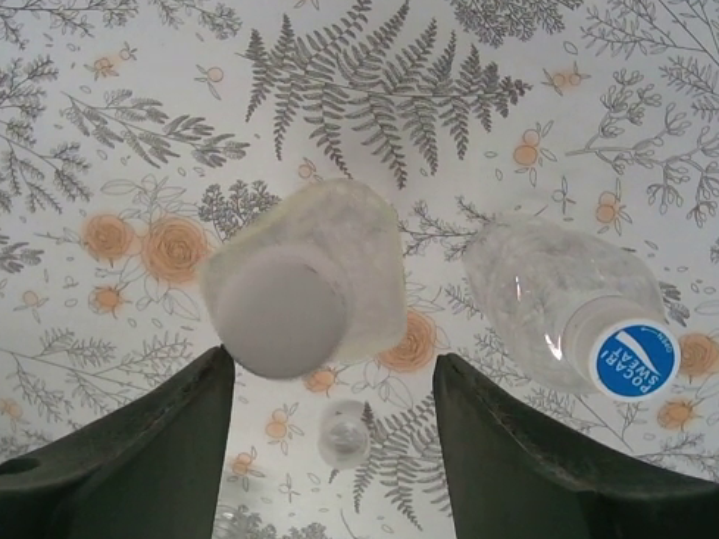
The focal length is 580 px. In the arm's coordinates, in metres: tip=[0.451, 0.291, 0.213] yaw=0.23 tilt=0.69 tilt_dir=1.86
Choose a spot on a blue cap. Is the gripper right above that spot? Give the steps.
Blue cap: at (634, 360)
Going straight down, the gripper lands at: (354, 260)
Gap right in the image ≈ 0.094 m
Gap up in the image ≈ -0.011 m
Image right, in the arm's axes = (cos(yaw), sin(yaw)) = (cos(0.23), sin(0.23)) = (0.974, 0.228)
Image up, in the arm's axes = (-sin(yaw), cos(yaw)) = (-0.228, 0.974)
Move = gap right · image right + gap up · image up = 0.094 · (0.974, 0.228) + (-0.011) · (-0.228, 0.974) = (0.094, 0.011) m
New position = tip + move = (0.451, 0.291) + (0.094, 0.011) = (0.545, 0.302) m
Distance to move = √(0.094² + 0.011²) = 0.095 m
Lined up (within 0.02 m)? 0.095 ≥ 0.02, so no
